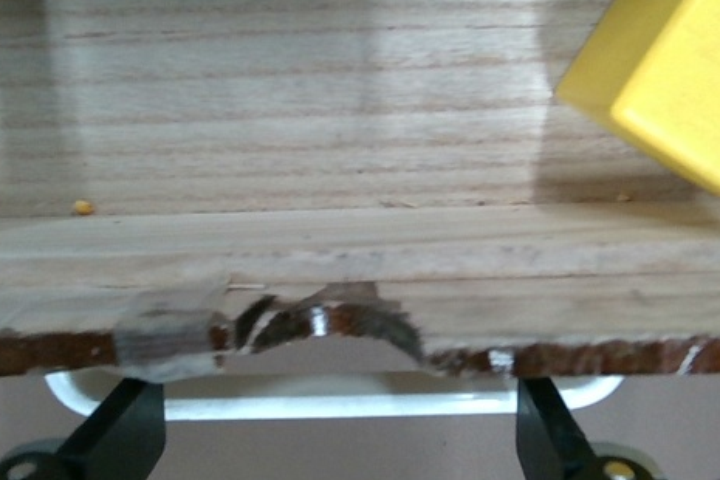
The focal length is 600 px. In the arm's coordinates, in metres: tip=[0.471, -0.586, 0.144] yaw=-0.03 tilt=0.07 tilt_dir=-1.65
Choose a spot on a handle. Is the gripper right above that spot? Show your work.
Handle: at (327, 397)
Spot straight below the gripper: (340, 405)
Gap right in the image ≈ -0.003 m
Gap up in the image ≈ 0.004 m
Image right, in the arm's axes = (cos(yaw), sin(yaw)) = (cos(-0.03), sin(-0.03)) = (1.000, -0.030)
Image up, in the arm's axes = (-sin(yaw), cos(yaw)) = (0.030, 1.000)
Move = gap right * image right + gap up * image up = -0.003 * (1.000, -0.030) + 0.004 * (0.030, 1.000) = (-0.003, 0.004) m
Target = tip + move = (0.471, -0.586) + (-0.003, 0.004) = (0.468, -0.582) m
Distance to move = sqrt((-0.003)^2 + 0.004^2) = 0.005 m
Lined up (within 0.02 m)? 0.005 < 0.02, so yes
